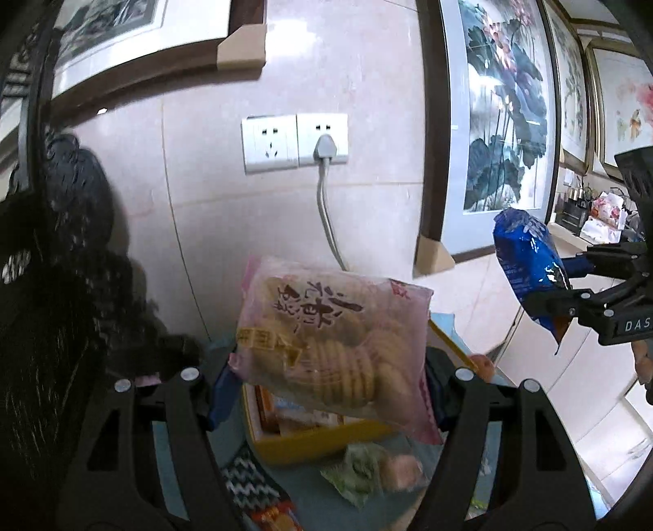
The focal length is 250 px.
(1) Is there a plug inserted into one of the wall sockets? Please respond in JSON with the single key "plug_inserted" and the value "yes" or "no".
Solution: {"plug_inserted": "yes"}
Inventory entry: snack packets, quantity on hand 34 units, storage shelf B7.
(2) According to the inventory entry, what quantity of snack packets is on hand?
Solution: 34 units
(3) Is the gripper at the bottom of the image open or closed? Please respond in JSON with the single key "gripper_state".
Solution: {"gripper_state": "open"}
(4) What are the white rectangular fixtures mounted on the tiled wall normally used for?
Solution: Supplying electrical power to devices
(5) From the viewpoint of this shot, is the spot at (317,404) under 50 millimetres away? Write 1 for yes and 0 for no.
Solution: 0
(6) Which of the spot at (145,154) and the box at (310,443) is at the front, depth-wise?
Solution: The box at (310,443)
